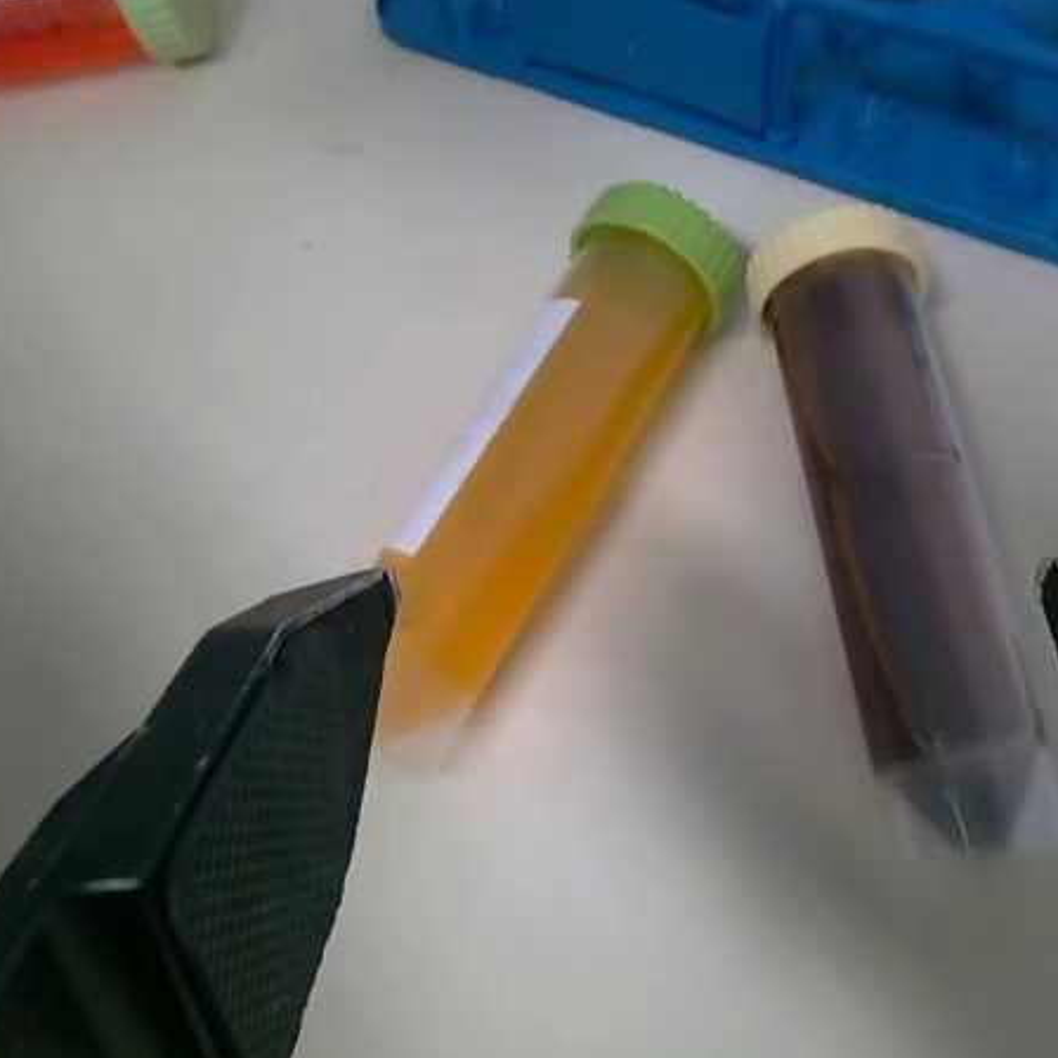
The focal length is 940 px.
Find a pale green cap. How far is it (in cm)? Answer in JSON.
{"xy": [650, 211], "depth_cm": 18.5}
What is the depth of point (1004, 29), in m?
0.18
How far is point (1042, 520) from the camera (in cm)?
18.0
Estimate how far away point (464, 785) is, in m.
0.16
